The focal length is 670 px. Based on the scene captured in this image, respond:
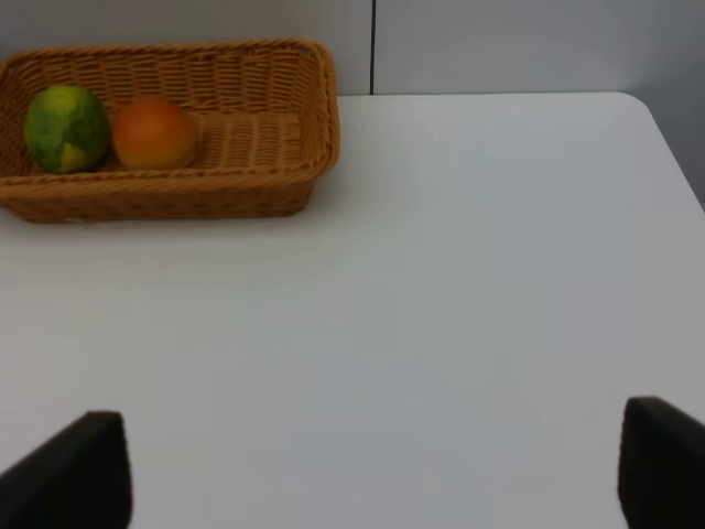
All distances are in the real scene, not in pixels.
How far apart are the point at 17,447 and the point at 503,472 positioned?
0.949ft

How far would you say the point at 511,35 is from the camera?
24.76 inches

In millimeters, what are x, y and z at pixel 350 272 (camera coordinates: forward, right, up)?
(506, -4, -5)

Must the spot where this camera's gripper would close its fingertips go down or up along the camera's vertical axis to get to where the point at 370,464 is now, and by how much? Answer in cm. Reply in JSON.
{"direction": "down", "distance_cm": 8.7}

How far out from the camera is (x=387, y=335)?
464 millimetres

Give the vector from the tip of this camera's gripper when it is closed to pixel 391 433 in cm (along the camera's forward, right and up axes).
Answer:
(29.1, 2.0, -7.2)

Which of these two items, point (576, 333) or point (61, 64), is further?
point (61, 64)

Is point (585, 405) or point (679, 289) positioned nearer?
point (585, 405)

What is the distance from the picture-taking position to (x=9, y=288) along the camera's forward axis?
1.619 ft

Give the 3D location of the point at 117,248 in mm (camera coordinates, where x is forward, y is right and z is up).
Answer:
(523, -185, 14)

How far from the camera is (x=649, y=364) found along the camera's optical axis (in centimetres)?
44.6

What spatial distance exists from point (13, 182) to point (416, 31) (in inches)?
14.44

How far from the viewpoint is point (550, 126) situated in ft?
2.094

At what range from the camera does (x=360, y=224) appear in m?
0.543

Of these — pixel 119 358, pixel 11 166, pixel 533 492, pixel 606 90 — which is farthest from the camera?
pixel 606 90

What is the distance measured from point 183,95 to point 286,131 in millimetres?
105

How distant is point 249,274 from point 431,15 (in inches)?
11.69

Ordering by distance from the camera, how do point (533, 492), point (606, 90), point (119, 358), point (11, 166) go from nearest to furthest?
point (533, 492) < point (119, 358) < point (11, 166) < point (606, 90)

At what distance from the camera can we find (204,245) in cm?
52.6

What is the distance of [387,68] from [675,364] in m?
0.374

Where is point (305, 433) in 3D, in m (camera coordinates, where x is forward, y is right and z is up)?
(0.411, -0.030, -0.102)

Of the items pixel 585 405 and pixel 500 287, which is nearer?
pixel 585 405

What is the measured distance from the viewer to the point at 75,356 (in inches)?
17.80

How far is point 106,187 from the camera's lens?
482mm

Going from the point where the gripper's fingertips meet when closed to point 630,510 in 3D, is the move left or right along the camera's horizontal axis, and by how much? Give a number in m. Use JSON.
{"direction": "right", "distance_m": 0.044}

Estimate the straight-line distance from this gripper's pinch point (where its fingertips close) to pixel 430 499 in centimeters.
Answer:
28.3

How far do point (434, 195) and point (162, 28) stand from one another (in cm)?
29.6
